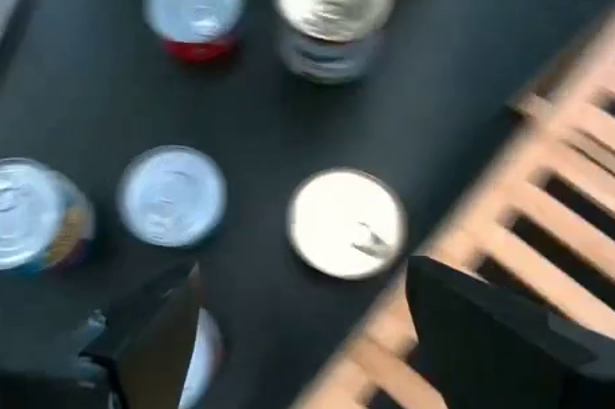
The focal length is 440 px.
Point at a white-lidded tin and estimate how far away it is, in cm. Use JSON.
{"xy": [346, 225], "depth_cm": 33.9}
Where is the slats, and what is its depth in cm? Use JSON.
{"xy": [592, 143], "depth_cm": 21.3}
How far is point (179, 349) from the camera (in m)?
0.09
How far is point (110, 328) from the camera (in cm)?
7.0
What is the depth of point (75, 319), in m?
0.38
